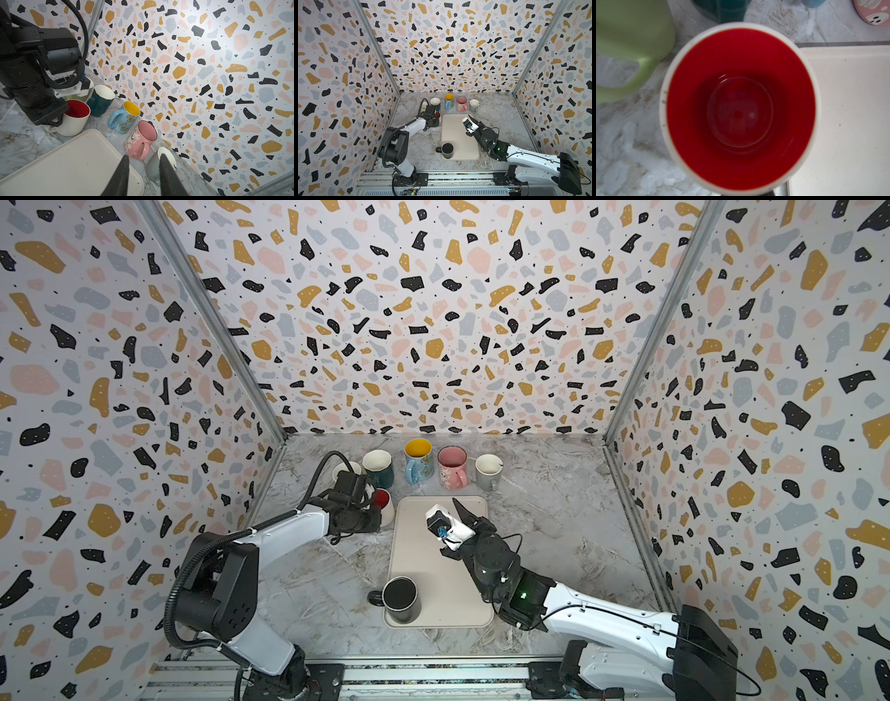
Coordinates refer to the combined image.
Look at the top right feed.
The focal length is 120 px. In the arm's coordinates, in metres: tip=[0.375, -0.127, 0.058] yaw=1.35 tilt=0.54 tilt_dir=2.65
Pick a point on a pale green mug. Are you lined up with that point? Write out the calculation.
Pale green mug: pixel (623, 42)
Where the gripper would land: (742, 156)
Error right in the picture ≈ -0.085 m
Error up in the picture ≈ 0.091 m
Picture right, in the arm's axes = (cos(yaw), sin(yaw)) = (cos(1.35), sin(1.35)) = (0.219, 0.976)
Picture up, in the arm's axes = (-sin(yaw), cos(yaw)) = (-0.976, 0.219)
Move = error right × picture right + error up × picture up = -0.085 × (0.219, 0.976) + 0.091 × (-0.976, 0.219) = (-0.107, -0.063) m
New position = tip + move = (0.375, -0.127) + (-0.107, -0.063) = (0.268, -0.190) m
Distance to move = √((-0.107)² + (-0.063)²) = 0.124 m
Lined up (within 0.02 m)? 0.124 ≥ 0.02, so no
